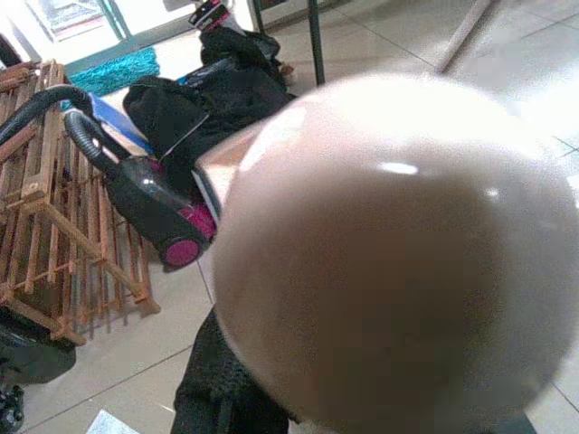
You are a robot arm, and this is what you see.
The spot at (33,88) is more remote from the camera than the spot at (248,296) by 79.8 centimetres.
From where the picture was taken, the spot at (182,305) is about 92.7 centimetres away.
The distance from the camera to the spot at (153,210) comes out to 86.5 centimetres.
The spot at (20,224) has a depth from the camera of 81.3 centimetres.
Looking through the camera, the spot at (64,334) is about 84.9 centimetres away.
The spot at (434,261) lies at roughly 5.3 centimetres from the camera.
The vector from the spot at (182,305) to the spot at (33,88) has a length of 62.5 centimetres.
